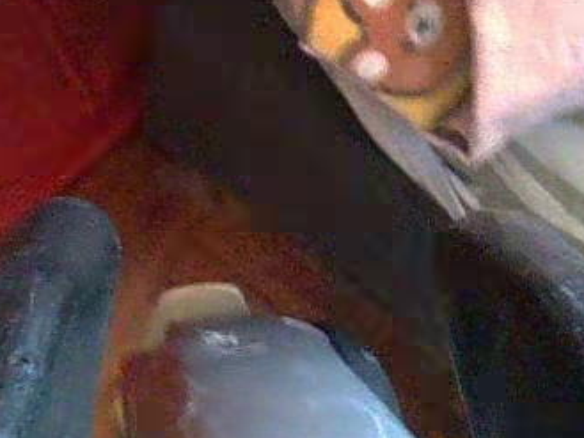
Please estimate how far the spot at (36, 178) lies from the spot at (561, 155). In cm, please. 35.4
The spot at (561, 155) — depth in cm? 29.3
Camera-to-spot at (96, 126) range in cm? 53.1
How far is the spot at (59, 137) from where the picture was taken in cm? 49.7
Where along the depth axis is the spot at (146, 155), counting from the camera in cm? 57.9
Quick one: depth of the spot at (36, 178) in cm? 49.8
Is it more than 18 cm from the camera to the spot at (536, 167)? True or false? true
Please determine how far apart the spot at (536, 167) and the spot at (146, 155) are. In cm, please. 35.2
